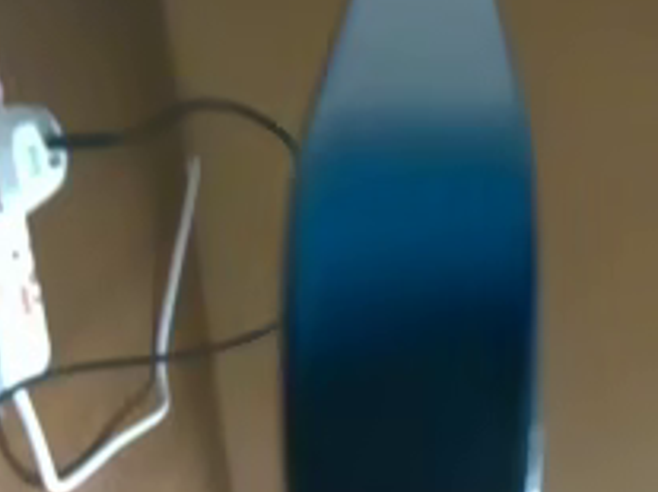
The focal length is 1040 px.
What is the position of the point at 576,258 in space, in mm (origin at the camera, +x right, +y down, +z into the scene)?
(216, 12, 883)

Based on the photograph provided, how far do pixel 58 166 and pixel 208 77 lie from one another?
15.18 inches

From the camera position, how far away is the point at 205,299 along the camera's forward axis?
3.228ft

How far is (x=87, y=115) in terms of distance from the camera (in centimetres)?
73.9

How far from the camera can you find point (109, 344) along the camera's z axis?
0.75 metres

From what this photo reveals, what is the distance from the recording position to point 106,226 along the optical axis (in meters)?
0.76

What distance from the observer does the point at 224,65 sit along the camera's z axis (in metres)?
0.91

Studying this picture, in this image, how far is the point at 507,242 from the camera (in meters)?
0.05

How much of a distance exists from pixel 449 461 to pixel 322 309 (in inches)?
0.41

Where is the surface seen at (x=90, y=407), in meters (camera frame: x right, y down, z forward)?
(-0.161, 0.112, 0.720)

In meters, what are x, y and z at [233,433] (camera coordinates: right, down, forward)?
(-0.094, 0.190, 1.043)

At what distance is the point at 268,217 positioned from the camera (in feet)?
3.13

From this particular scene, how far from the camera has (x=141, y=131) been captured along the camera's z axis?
830 millimetres

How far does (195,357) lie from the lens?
946 millimetres
